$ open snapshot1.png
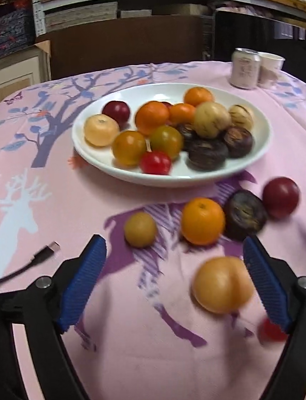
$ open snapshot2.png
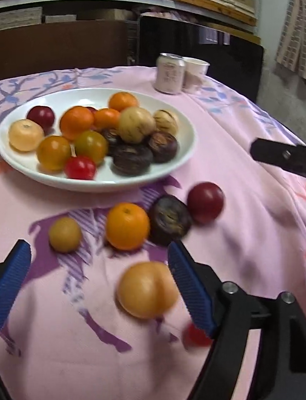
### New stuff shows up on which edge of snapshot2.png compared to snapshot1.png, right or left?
right

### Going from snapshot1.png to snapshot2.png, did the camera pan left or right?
right

